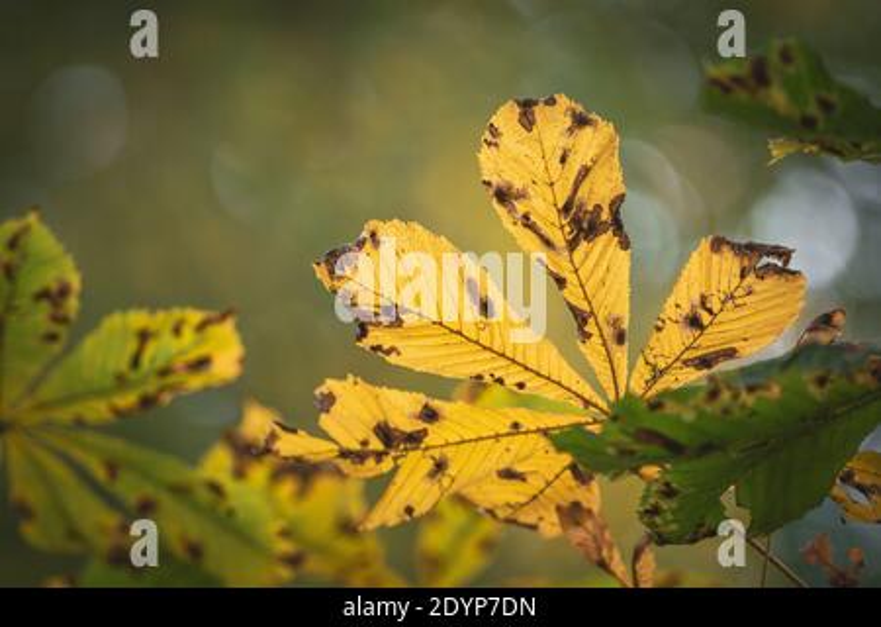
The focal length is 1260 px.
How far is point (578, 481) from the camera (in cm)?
47.3
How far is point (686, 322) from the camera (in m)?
0.44
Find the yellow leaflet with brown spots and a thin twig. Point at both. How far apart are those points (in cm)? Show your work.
Yellow leaflet with brown spots: pixel (439, 451), depth ~ 44.2 cm
Thin twig: pixel (778, 563), depth ~ 42.2 cm
Gap across the image ~ 11.9 cm
Depth gap = 44.2 - 42.2 = 2.0 cm
Total distance = sqrt(gap across the image**2 + depth gap**2) = sqrt(11.9**2 + 2.0**2) = 12.1 cm
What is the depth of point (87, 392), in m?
0.59
